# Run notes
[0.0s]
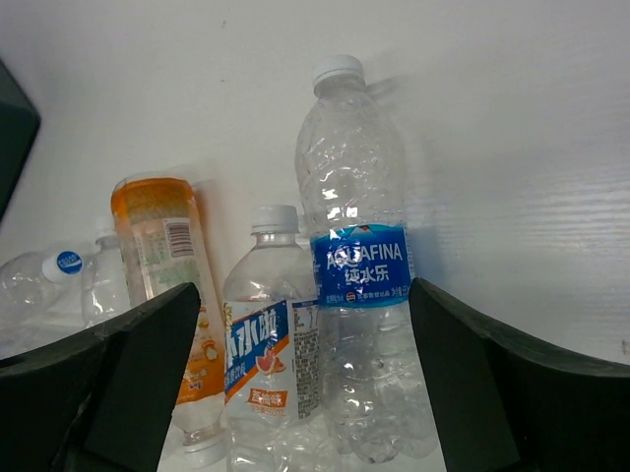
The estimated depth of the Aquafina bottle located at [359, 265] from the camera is 19.9 cm.
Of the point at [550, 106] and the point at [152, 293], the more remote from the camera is the point at [152, 293].
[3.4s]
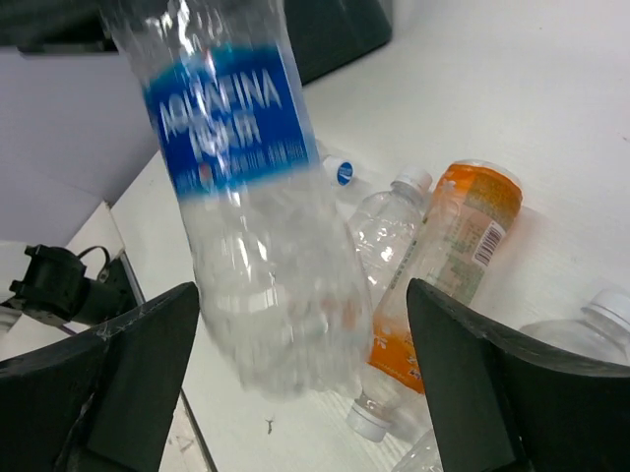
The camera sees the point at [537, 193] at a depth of 31.8 cm.
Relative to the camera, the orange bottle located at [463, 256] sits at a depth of 27.5 cm.
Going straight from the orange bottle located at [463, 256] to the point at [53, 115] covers 69.8 cm.
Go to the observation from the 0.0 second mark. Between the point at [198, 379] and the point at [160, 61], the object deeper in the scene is the point at [160, 61].
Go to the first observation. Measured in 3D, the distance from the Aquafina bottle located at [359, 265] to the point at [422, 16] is 17.0 cm.
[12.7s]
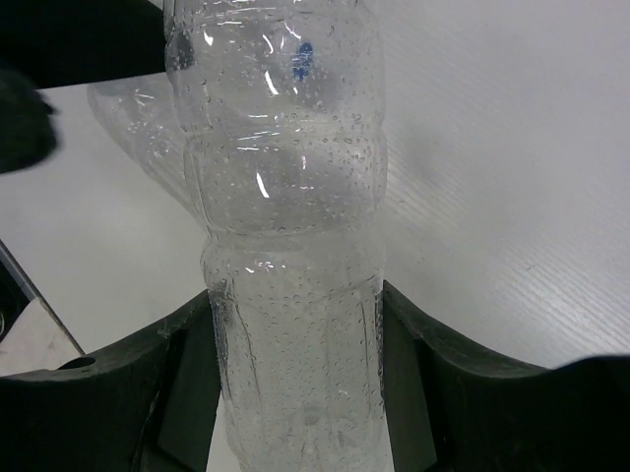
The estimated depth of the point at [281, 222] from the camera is 14.6 cm.
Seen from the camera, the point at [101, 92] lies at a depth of 28.5 cm.
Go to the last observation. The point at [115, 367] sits 7.1 cm from the camera.
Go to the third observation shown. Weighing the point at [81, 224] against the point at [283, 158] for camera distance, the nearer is the point at [283, 158].
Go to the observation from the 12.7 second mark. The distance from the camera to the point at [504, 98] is 24.0 cm.
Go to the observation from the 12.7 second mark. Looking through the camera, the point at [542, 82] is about 23.3 cm away.
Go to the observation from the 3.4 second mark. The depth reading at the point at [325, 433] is 33.0 cm.
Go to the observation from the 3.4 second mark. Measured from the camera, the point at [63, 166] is 69.6 cm away.
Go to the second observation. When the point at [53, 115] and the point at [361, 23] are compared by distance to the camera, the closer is the point at [361, 23].
